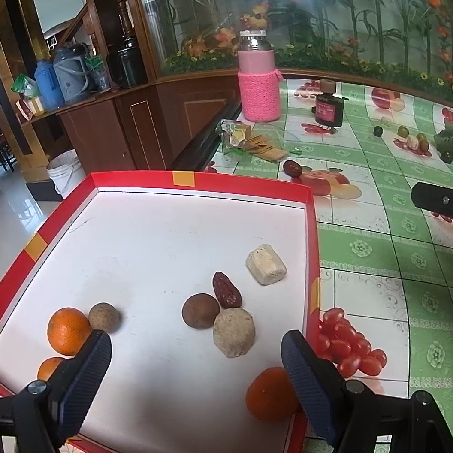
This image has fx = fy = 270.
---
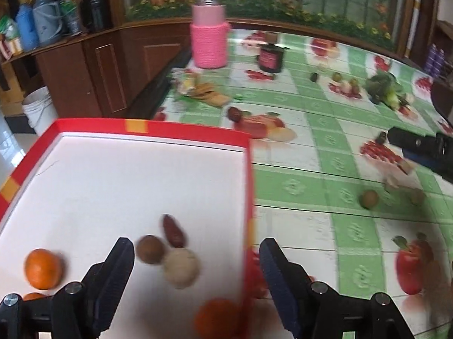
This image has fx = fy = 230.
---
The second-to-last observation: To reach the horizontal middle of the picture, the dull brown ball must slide right.
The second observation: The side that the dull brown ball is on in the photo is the right.
